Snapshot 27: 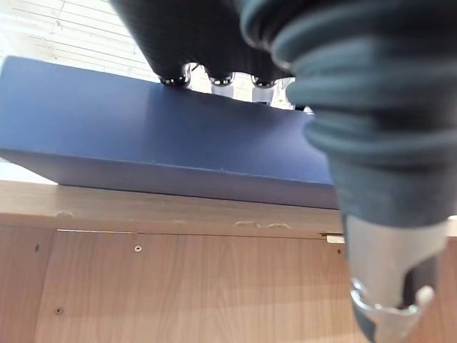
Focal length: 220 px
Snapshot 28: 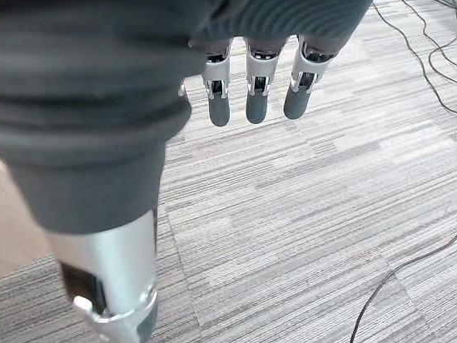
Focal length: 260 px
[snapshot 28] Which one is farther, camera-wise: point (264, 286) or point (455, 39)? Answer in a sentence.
Point (455, 39) is more distant.
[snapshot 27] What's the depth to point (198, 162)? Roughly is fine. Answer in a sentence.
The camera is 100 millimetres from point (198, 162).
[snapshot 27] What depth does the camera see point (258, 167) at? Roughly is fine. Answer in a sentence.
It's about 104 millimetres away.
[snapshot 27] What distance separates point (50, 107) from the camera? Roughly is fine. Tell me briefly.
94 millimetres or so.
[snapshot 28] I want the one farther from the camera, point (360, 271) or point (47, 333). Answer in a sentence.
Point (360, 271) is more distant.
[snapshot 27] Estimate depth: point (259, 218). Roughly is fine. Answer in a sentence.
Its depth is about 152 millimetres.
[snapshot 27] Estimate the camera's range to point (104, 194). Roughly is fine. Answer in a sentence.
It's roughly 135 millimetres from the lens.
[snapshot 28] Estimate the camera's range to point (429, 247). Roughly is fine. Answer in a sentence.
The depth is 567 millimetres.
